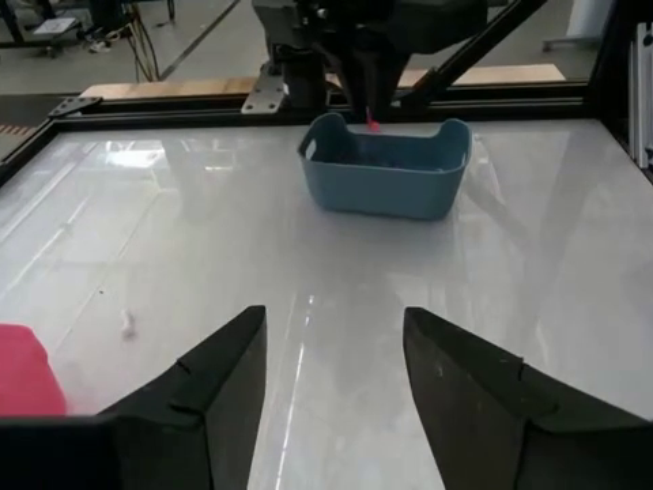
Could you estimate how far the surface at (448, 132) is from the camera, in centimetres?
About 44.2 cm.
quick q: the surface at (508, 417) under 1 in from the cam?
No.
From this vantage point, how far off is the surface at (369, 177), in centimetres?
About 38.9 cm.
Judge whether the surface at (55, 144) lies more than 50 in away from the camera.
No.
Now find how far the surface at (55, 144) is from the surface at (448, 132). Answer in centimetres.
About 51.4 cm apart.
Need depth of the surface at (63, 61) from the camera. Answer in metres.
The camera is 3.467 m from the surface at (63, 61).
